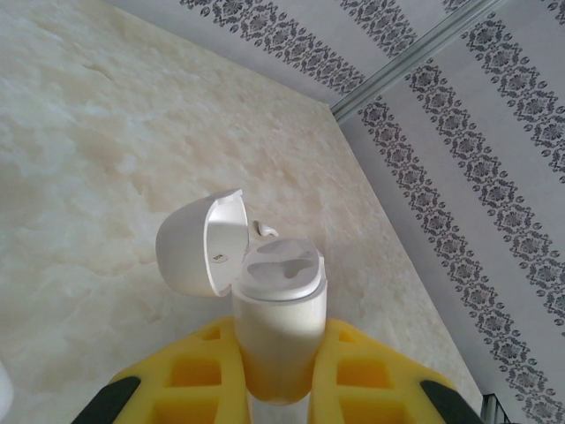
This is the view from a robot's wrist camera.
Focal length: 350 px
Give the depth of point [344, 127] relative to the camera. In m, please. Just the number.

0.899

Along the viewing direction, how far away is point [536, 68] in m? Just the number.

0.666

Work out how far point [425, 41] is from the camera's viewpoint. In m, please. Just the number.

0.756

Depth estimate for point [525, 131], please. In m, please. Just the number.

0.680

